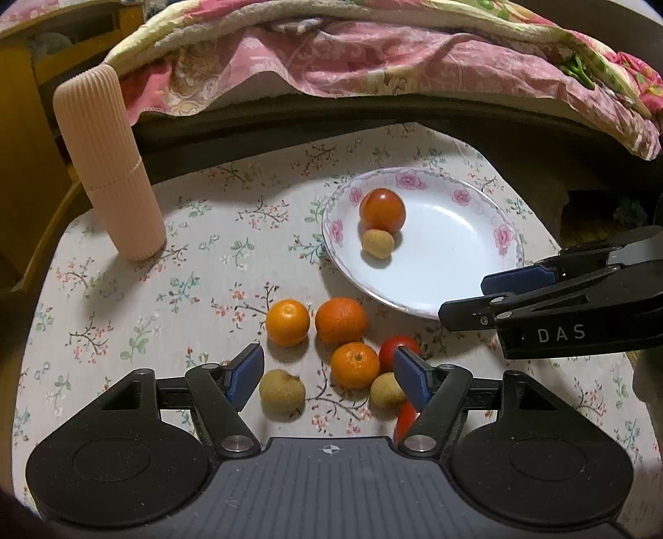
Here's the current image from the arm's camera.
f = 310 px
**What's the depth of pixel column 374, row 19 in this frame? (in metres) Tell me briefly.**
The camera is separated from pixel column 374, row 19 by 0.290 meters.

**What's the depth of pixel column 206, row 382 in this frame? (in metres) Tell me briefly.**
The camera is separated from pixel column 206, row 382 by 0.093 meters.

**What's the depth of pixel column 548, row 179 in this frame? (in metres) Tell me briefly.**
The camera is separated from pixel column 548, row 179 by 0.521 meters.

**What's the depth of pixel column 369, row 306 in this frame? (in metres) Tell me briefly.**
The camera is separated from pixel column 369, row 306 by 0.244 meters.

